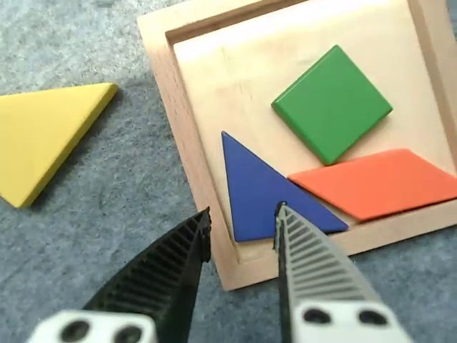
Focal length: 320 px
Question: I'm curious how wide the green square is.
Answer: 3.5 cm

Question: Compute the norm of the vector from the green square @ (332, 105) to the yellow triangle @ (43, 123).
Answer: 11.9 cm

